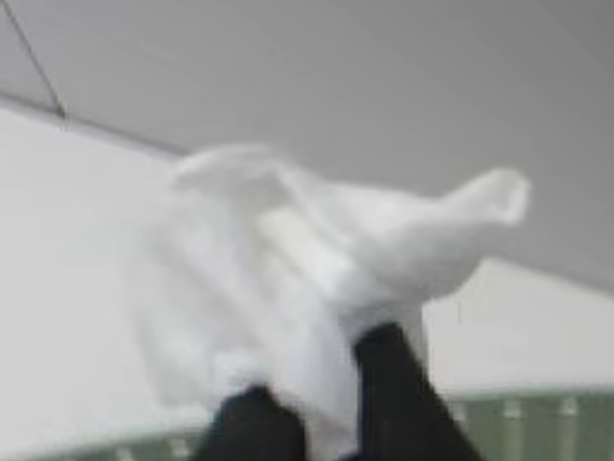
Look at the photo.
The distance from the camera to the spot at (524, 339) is 31.4 centimetres.
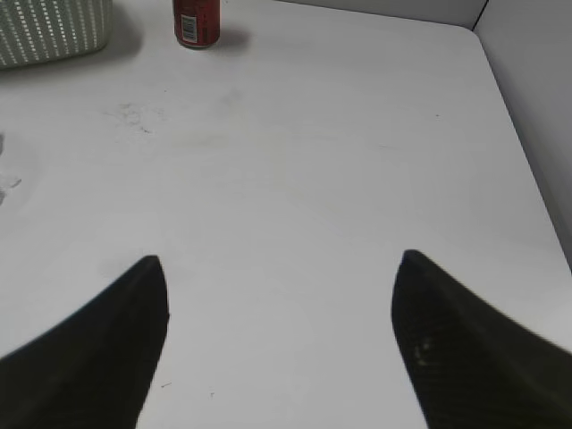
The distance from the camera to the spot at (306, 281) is 34.6 centimetres.
